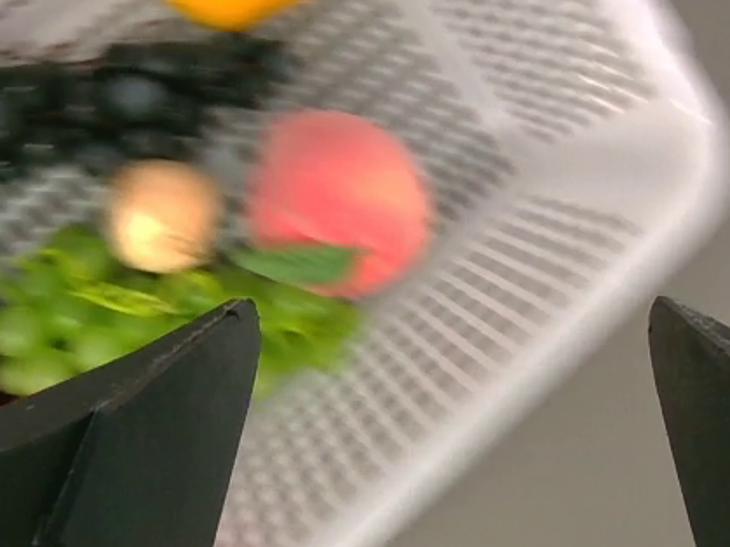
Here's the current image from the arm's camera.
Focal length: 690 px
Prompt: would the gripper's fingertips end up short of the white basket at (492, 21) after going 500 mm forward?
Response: nope

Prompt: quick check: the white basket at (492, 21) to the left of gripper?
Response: nope

